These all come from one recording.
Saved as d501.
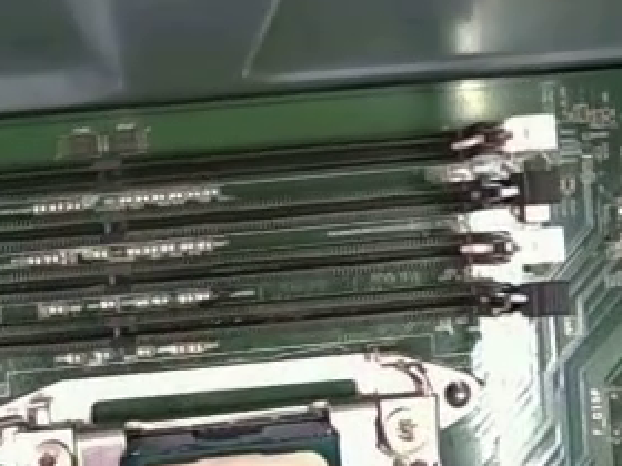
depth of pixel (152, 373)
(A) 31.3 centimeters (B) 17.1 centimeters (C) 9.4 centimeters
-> B
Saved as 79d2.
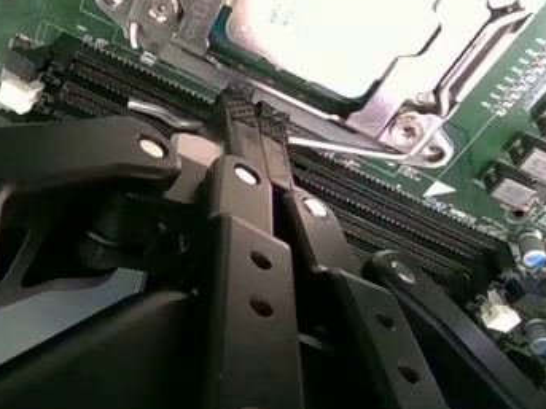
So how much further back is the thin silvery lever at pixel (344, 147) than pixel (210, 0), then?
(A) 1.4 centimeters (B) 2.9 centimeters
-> B
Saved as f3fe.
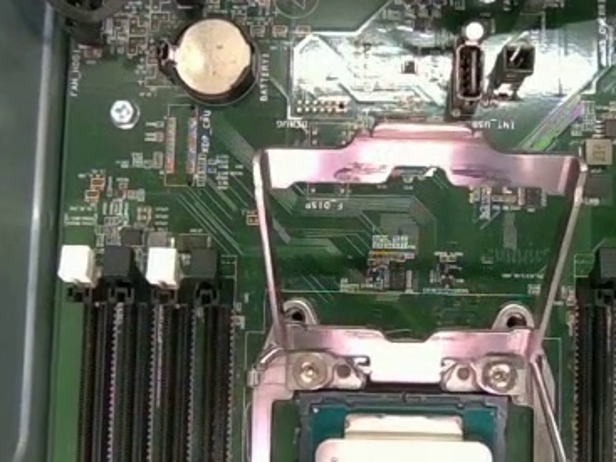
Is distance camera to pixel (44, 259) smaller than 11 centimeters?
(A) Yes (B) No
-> B
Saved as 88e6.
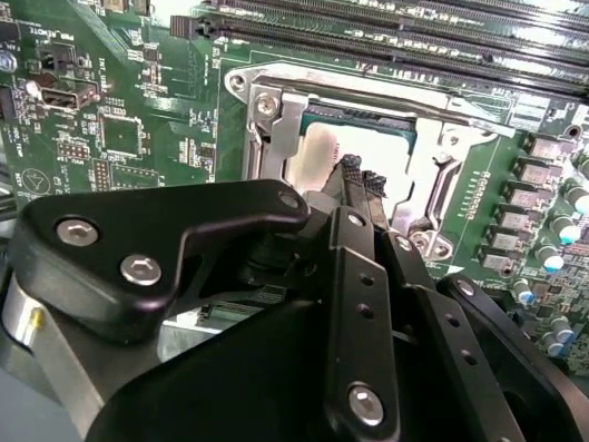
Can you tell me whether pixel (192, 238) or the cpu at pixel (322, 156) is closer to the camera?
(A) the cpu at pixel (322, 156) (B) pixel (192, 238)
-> B
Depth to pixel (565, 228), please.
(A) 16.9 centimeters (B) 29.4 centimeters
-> A
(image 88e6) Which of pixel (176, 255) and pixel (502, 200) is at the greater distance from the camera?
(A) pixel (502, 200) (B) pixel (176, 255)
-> A
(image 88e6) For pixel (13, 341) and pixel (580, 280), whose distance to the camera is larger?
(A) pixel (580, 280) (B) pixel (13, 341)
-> A
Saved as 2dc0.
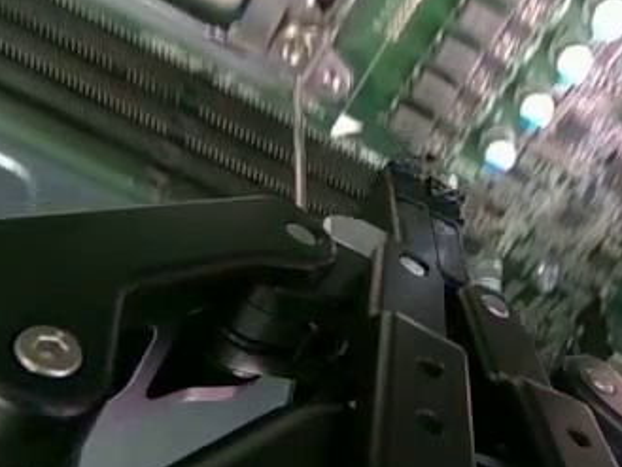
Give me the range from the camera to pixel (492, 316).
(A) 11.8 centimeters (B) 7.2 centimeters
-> A
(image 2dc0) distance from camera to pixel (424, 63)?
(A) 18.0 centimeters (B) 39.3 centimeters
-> A
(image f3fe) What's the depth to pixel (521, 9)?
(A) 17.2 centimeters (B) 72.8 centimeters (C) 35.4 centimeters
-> A
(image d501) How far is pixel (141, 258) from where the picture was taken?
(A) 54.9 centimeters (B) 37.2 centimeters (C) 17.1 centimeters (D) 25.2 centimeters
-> C
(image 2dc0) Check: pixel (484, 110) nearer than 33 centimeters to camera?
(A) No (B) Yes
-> B
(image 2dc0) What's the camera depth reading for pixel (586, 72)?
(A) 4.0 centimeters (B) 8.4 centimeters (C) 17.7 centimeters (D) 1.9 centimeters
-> C
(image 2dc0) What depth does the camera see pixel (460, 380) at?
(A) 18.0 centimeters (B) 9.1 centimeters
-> B
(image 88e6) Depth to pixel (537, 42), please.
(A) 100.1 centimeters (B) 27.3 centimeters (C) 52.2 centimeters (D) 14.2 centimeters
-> D
